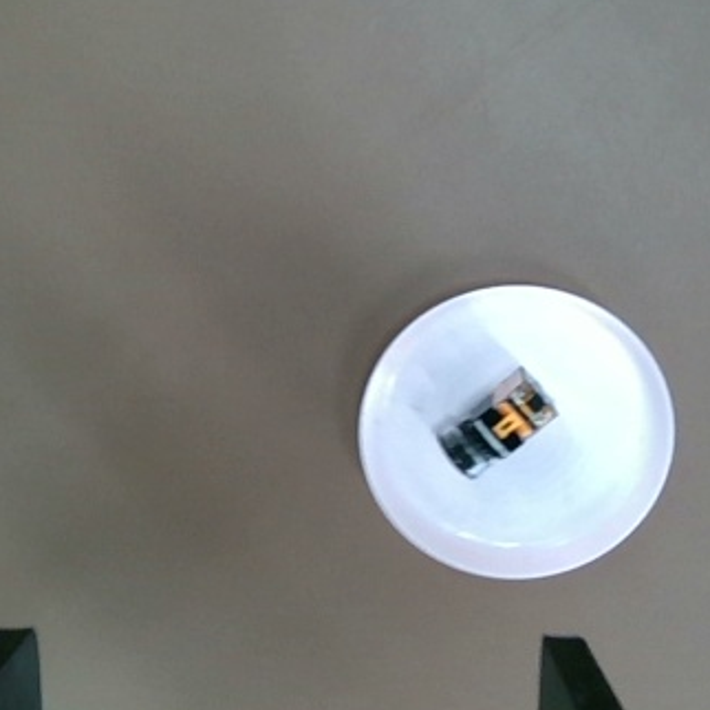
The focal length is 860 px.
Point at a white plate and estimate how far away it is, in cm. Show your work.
Location: (561, 501)
Edge pixels: (360, 432), (673, 432)
Apparent size = 673 - 360 = 313 px
Real size ≈ 18.7 cm
Depth = focal length * real size / apparent size = 860 * 18.7 / 313 = 51.4 cm
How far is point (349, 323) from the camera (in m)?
0.527
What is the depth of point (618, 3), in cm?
46.7
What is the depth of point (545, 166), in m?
0.492
